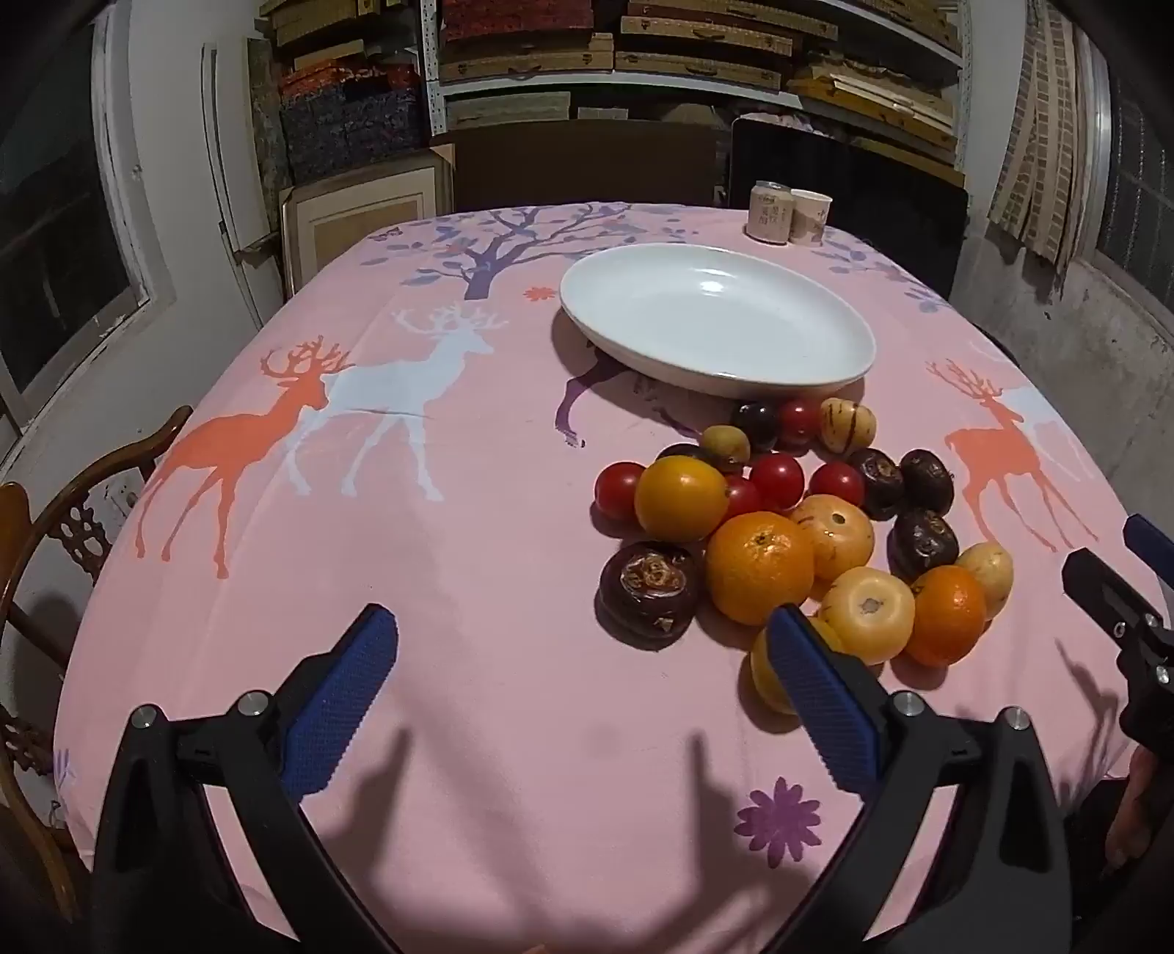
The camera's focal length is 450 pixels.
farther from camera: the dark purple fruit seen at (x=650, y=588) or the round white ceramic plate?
round white ceramic plate
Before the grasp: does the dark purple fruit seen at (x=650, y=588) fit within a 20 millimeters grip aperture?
No
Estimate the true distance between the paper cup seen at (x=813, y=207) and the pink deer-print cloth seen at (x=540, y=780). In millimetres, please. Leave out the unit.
729
